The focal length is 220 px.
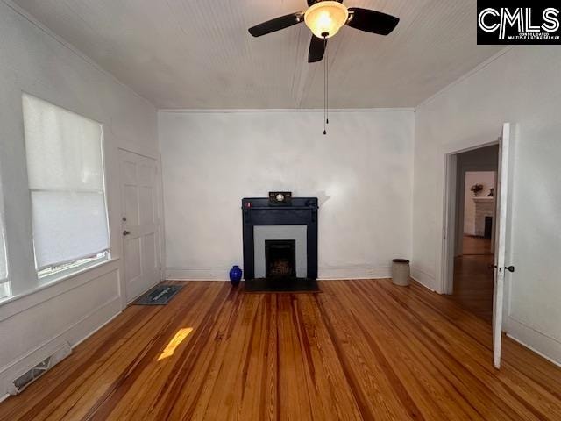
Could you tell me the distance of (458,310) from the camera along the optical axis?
2.63 metres

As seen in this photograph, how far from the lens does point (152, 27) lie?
6.01ft

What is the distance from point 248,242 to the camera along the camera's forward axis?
362cm

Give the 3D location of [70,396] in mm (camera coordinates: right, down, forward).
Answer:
(-1472, 1300, 1549)

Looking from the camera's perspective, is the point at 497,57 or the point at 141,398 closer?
the point at 141,398

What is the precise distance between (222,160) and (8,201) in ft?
7.86

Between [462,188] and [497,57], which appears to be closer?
[497,57]

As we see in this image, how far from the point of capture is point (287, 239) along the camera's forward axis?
12.0ft

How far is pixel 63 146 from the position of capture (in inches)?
79.0

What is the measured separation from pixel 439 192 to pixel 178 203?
3959 mm

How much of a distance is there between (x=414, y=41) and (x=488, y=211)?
7387 millimetres

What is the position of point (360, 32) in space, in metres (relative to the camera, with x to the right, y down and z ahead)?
(0.69, -1.52, 1.89)

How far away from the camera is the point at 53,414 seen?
4.64 feet

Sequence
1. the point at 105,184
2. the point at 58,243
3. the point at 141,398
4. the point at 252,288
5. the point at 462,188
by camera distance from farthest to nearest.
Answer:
1. the point at 462,188
2. the point at 252,288
3. the point at 105,184
4. the point at 58,243
5. the point at 141,398

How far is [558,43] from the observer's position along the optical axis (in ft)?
5.71

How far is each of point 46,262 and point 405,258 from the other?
4.47 meters

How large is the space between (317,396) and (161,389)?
1106mm

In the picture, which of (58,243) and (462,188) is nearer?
(58,243)

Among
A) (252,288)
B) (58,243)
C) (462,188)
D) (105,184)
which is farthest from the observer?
(462,188)

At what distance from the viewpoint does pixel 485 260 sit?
15.5ft

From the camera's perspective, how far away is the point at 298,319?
8.12ft

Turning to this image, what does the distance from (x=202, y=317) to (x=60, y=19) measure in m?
2.99

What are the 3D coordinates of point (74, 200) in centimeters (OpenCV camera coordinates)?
(-195, -10, 209)
